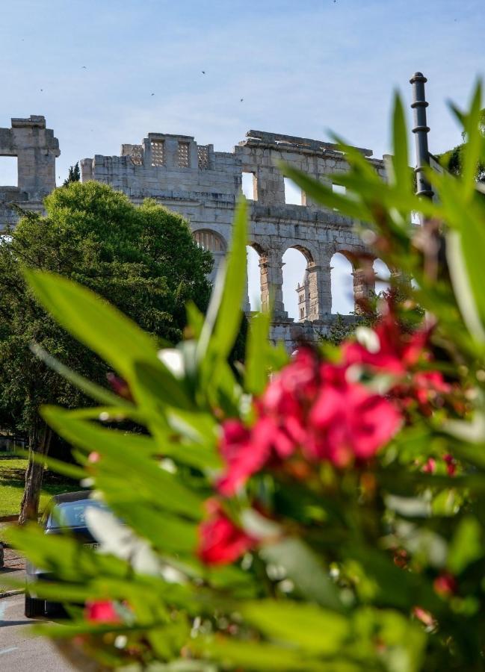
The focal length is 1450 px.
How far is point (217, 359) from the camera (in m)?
0.845
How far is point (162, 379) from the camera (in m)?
0.842
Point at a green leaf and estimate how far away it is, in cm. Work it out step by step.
Location: (127, 463)
Endpoints: (43, 408), (200, 514)
Apparent size = √((200 - 43)² + (514 - 408)²) = 189 px
Real size ≈ 11.0 cm
Distance from the camera = focal length · real size / apparent size = 1450 · 11.0 / 189 = 84.4 cm
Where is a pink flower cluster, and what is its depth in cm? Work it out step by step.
Location: (319, 420)
Endpoints: (200, 526), (427, 335)
Apparent size = √((427 - 200)² + (526 - 335)²) = 297 px
Real size ≈ 17.0 cm
Distance from the camera = focal length · real size / apparent size = 1450 · 17.0 / 297 = 83.0 cm
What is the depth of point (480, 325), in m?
0.834
